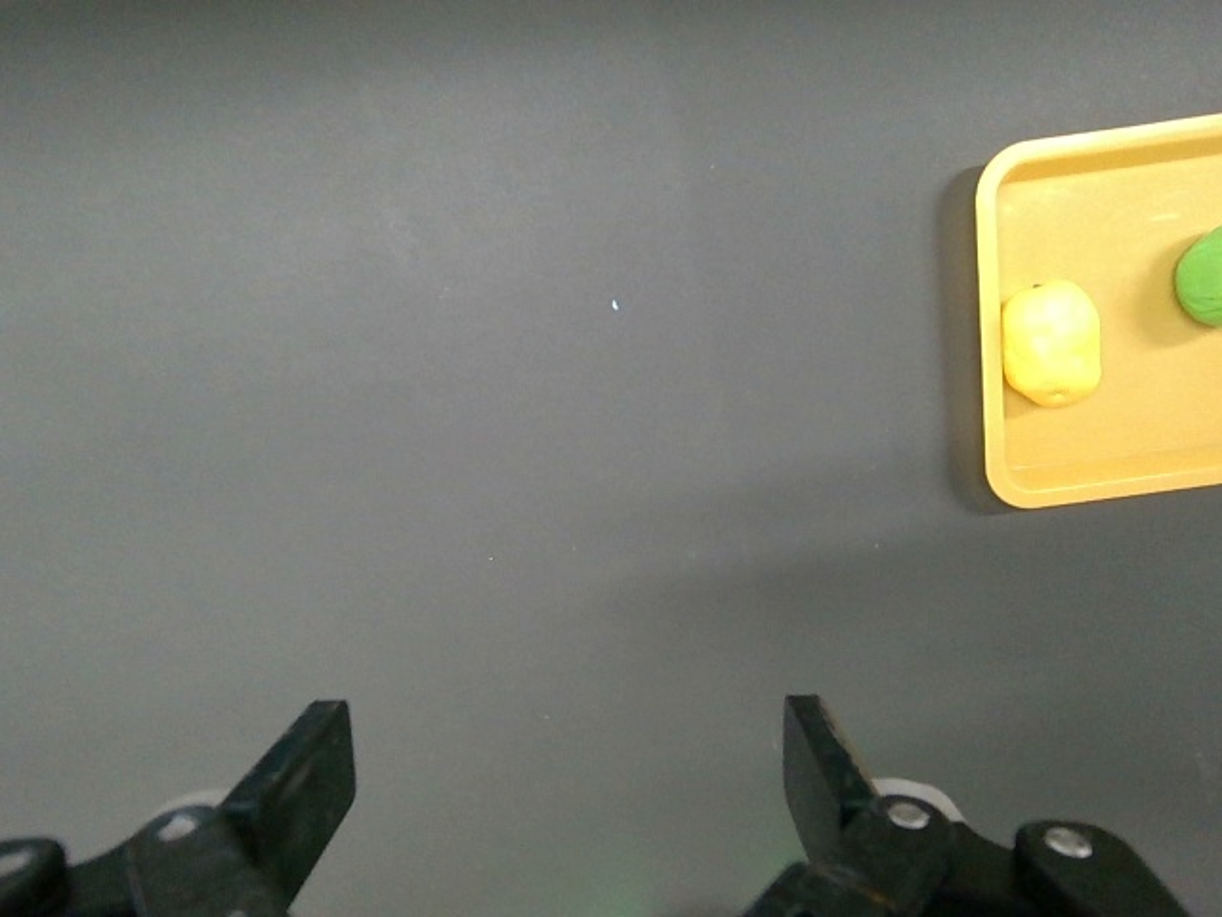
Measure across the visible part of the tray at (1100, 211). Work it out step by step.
Physical size: about 26.1 cm
Edges: (1097, 132), (1109, 497)
Size in pixels = sqrt((1109 - 1097)^2 + (497 - 132)^2) = 365 px
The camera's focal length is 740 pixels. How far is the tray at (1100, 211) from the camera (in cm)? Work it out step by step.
Distance from the camera = focal length * physical size / size in pixels = 740 * 26.1 / 365 = 52.9 cm
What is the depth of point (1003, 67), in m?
0.52
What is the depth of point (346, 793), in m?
0.15
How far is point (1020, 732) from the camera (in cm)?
61.9
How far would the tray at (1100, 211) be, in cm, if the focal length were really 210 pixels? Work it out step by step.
Distance from the camera = focal length * physical size / size in pixels = 210 * 26.1 / 365 = 15.0 cm
